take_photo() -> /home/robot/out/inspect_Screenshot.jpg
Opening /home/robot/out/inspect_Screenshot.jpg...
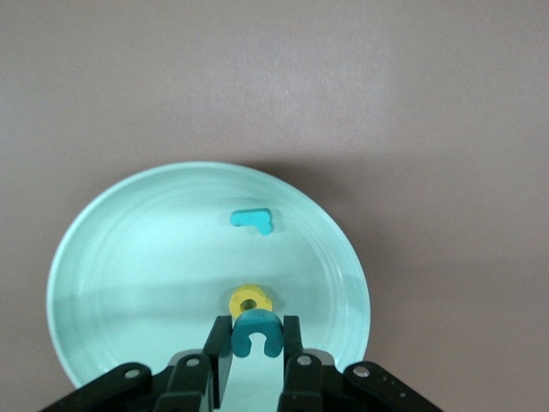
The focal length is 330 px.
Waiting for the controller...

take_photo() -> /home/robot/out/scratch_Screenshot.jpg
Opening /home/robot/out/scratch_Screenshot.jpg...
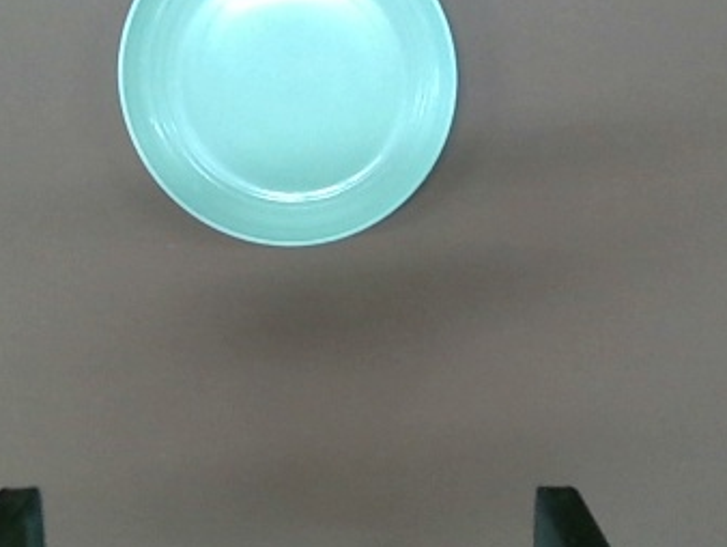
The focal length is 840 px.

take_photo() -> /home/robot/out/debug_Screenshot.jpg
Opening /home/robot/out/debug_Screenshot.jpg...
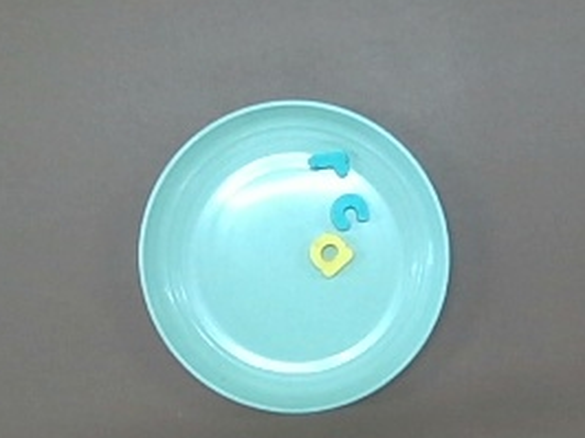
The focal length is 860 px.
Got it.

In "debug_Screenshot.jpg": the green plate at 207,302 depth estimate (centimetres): 56.4
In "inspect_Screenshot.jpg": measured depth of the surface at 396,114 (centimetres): 20.4
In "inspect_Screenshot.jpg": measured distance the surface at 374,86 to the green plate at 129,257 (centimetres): 18.8
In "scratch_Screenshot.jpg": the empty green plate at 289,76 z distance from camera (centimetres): 49.3
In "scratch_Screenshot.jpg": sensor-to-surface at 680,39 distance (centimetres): 49.2
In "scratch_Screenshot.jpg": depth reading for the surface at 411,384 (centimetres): 56.1
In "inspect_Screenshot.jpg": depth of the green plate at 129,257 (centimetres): 21.5
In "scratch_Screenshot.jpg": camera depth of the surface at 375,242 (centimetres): 53.1
